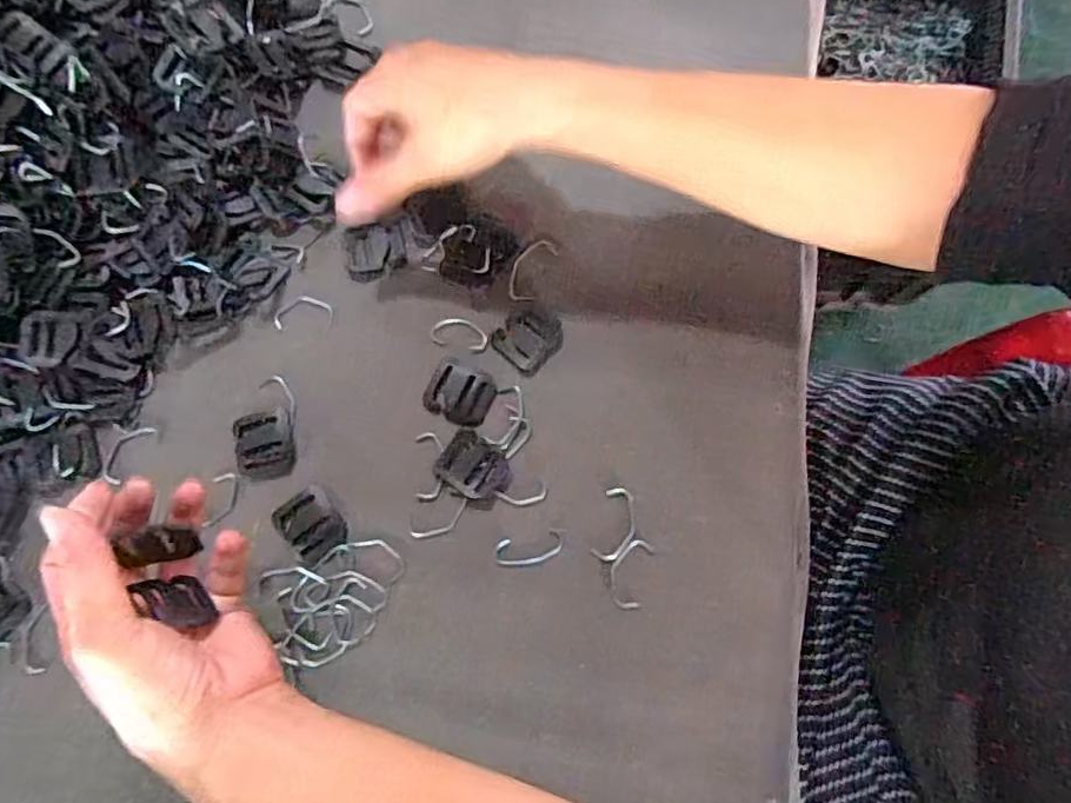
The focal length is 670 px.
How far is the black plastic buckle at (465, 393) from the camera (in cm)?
36.7
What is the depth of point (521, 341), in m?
0.37
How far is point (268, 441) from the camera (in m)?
0.36
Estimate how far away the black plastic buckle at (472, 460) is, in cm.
35.8
